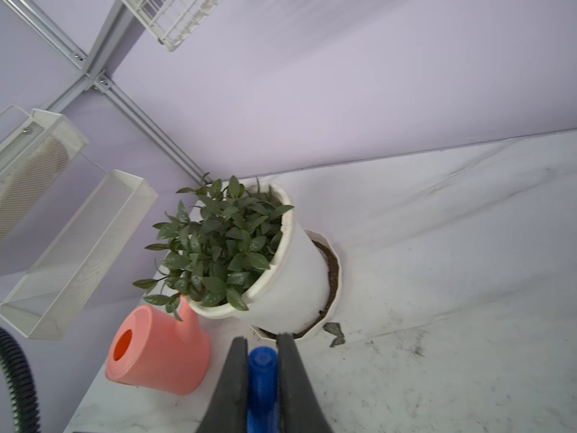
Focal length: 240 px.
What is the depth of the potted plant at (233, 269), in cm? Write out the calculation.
True size ≈ 14.1 cm
Opposite edges: (227, 316), (245, 186)
Apparent size = √((245 − 227)² + (316 − 186)²) = 131 px
Distance from the camera = focal length × true size ÷ apparent size = 240 × 14.1 ÷ 131 = 25.8 cm
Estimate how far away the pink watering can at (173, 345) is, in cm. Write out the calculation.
True size ≈ 14.5 cm
Opposite edges: (116, 333), (210, 353)
Apparent size = √((210 − 116)² + (353 − 333)²) = 96 px
Distance from the camera = focal length × true size ÷ apparent size = 240 × 14.5 ÷ 96 = 36.2 cm
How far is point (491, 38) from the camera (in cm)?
25.6
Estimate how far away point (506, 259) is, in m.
0.24
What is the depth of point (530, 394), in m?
0.19
